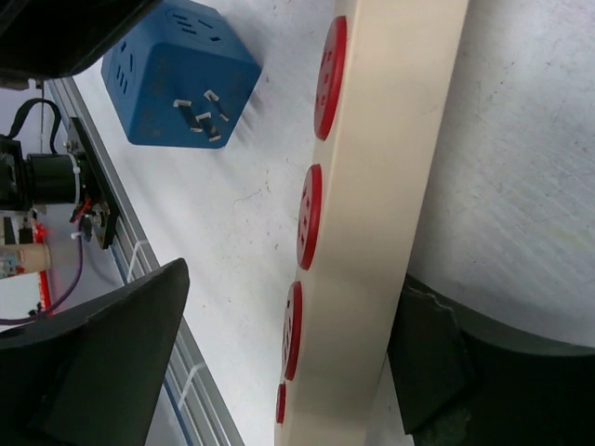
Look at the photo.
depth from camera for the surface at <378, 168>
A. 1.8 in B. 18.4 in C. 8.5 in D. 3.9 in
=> D
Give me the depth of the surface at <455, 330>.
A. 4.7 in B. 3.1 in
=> B
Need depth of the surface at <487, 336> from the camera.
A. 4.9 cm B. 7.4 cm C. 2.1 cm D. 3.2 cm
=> B
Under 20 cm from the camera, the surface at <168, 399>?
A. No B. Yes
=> A
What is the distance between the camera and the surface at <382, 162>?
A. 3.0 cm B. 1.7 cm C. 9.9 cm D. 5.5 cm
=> C
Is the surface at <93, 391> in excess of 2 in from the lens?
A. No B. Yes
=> B
